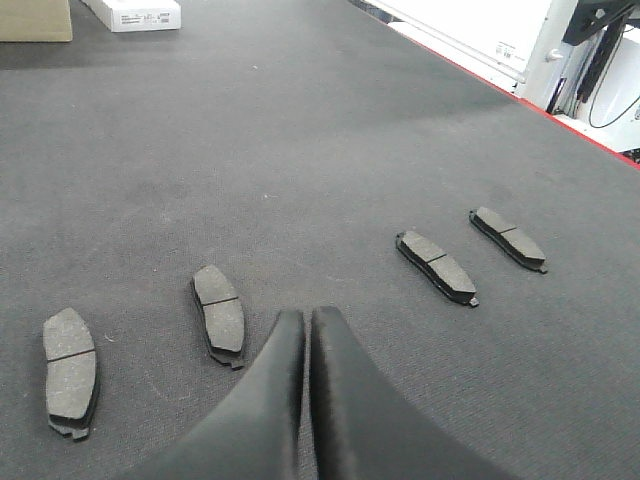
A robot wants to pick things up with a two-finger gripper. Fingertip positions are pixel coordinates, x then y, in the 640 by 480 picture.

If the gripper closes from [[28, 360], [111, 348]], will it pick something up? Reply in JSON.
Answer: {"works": true}

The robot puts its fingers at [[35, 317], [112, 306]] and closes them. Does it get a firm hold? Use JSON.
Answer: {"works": false, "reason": "slips"}

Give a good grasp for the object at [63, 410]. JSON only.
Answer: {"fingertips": [[31, 377], [112, 357]]}

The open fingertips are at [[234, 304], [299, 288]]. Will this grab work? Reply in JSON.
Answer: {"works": false, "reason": "finger_hits_object"}

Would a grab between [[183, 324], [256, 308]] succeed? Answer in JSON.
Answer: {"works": true}

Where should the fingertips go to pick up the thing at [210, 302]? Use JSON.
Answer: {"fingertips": [[187, 318], [251, 307]]}

